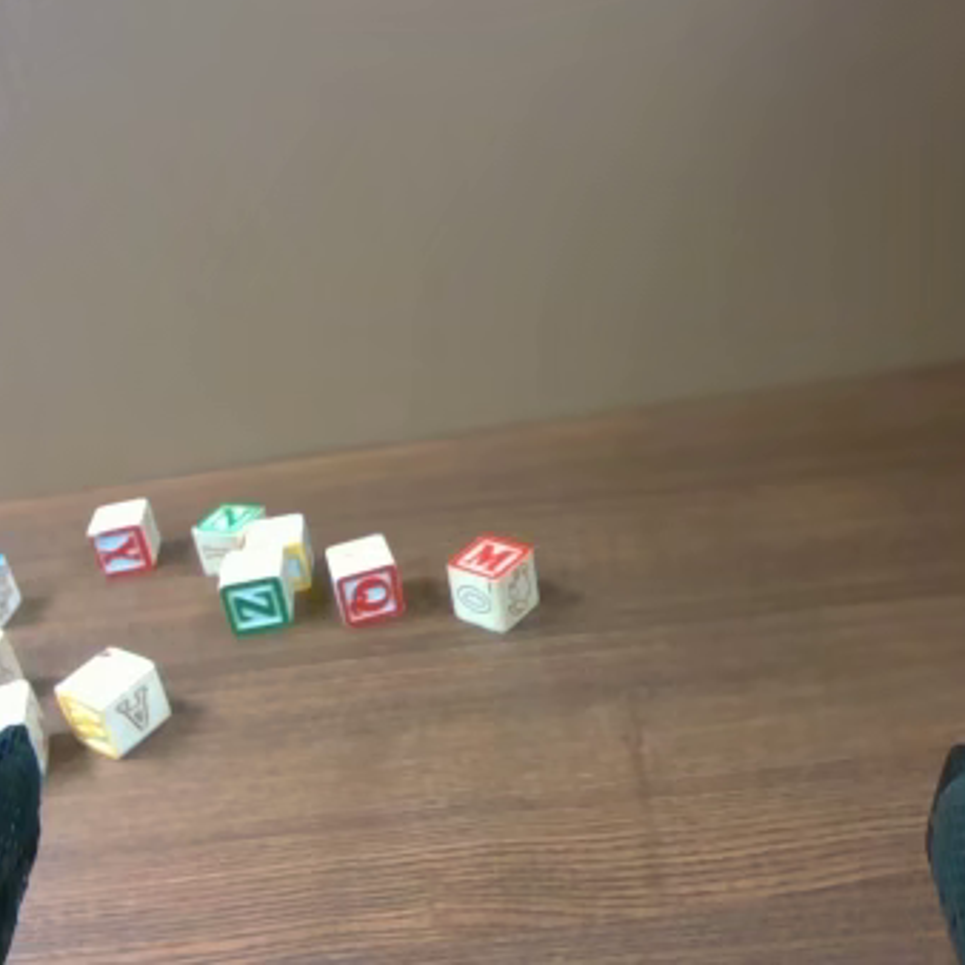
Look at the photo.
how wide would u say the animal cube at (109, 695) is
Answer in cm. Just the number.
4.2
The animal cube at (109, 695) is how far from the camera (cm)? Just the number.
38.1
